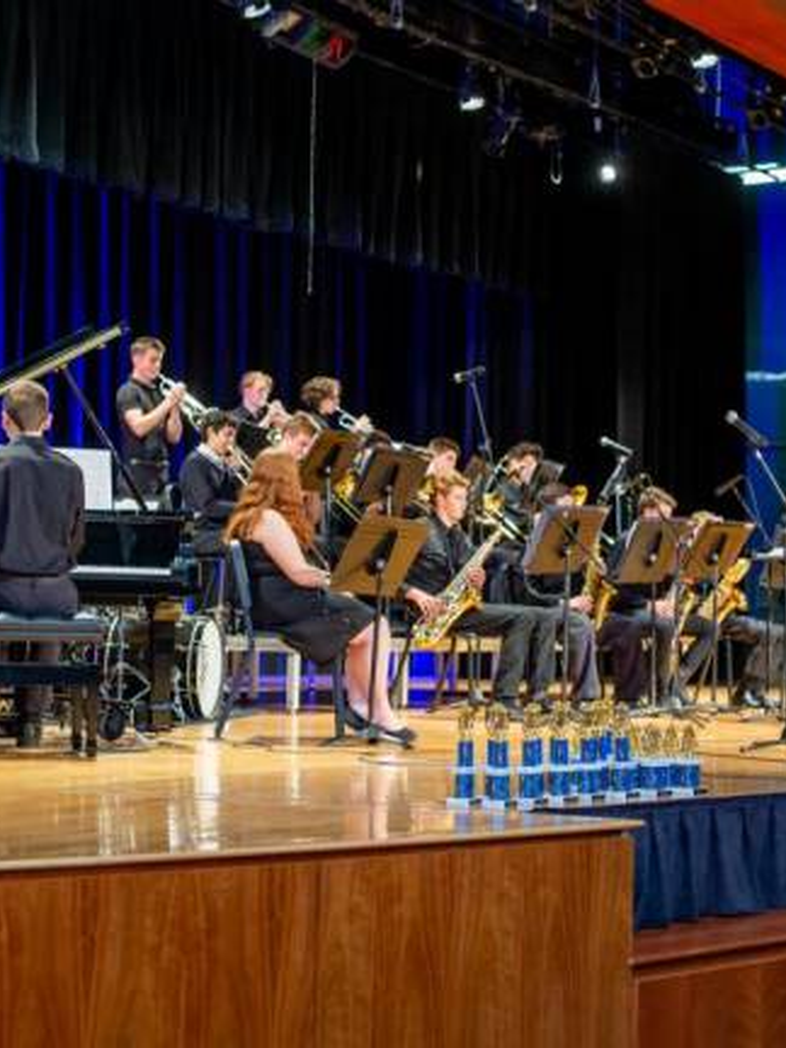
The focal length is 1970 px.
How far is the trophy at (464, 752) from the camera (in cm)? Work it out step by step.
Opposite edges: (467, 708), (463, 805)
True size: about 27.1 cm
Size in the image = sqrt((467 - 463)^2 + (805 - 708)^2) = 97 px
Depth = focal length * true size / size in the image = 1970 * 27.1 / 97 = 550.4 cm
